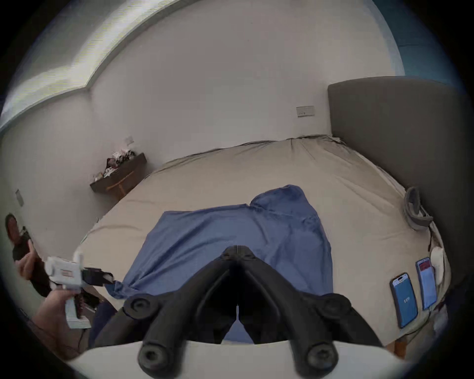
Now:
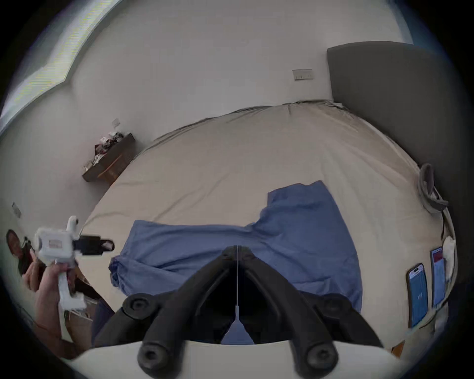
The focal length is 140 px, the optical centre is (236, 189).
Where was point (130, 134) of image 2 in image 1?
[142, 154]
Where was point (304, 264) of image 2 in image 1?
[295, 275]
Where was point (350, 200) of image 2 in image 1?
[337, 225]
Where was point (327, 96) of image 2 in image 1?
[327, 131]
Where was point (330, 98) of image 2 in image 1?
[329, 133]
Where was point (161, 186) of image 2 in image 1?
[173, 207]
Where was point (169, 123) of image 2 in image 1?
[181, 149]
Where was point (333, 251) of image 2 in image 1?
[320, 265]
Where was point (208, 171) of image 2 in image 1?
[217, 198]
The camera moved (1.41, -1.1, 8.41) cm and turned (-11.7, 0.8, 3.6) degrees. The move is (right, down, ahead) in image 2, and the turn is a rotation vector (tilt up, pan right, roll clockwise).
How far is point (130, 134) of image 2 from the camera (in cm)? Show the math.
Match in image 1: (142, 154)
Lens distortion: too large to triangulate
Estimated depth ≈ 138.1 cm
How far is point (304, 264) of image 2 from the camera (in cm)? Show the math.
Match in image 1: (295, 275)
Lens distortion: too large to triangulate
Estimated depth ≈ 23.1 cm
